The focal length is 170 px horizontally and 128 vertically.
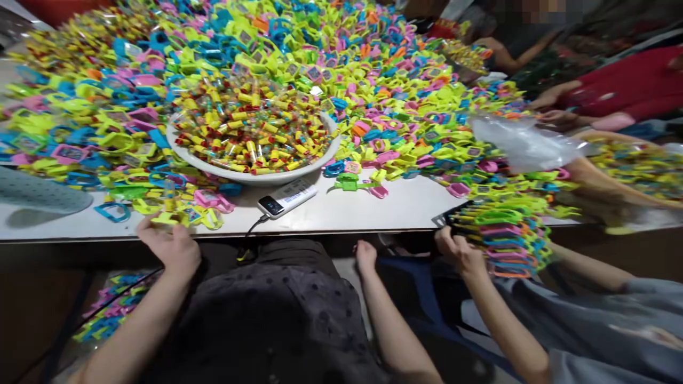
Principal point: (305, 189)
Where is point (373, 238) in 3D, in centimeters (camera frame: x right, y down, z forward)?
(40.7, 38.7, 98.8)

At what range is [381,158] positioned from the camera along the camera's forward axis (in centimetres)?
50.5

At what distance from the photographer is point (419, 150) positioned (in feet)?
1.57

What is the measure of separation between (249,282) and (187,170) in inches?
14.41

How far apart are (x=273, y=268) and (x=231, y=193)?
0.823 feet

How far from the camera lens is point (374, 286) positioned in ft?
1.28

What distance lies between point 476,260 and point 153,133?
30.84 inches

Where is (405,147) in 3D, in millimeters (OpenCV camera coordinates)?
(290, -160, 480)

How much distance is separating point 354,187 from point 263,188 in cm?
24.7

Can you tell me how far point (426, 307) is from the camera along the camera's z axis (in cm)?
60.1

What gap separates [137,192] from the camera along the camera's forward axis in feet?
1.10

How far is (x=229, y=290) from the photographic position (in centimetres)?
31.8

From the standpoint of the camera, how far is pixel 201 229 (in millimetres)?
360

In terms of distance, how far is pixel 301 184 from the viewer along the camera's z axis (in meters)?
0.42

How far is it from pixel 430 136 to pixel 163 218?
687 mm

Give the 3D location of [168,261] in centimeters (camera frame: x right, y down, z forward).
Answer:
(-20.3, 14.2, 24.6)

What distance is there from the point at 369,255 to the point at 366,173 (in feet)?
1.04

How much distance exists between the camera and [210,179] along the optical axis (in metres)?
0.40
